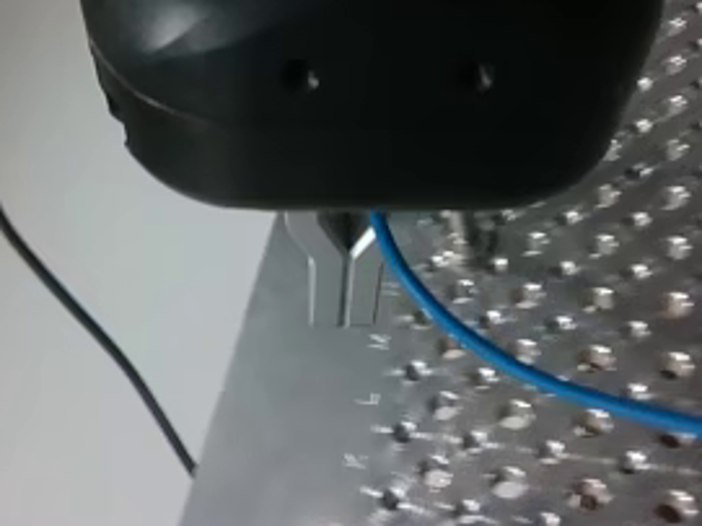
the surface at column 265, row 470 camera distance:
0.235 m
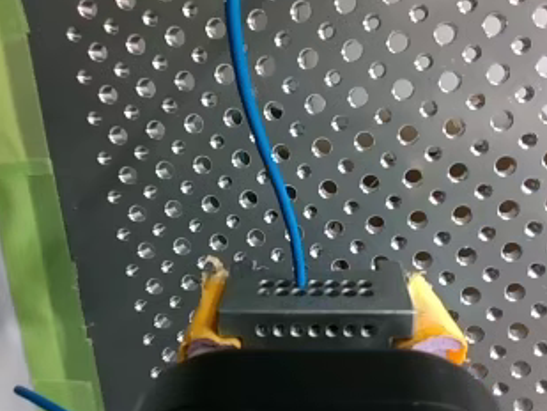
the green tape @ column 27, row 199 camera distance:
0.291 m
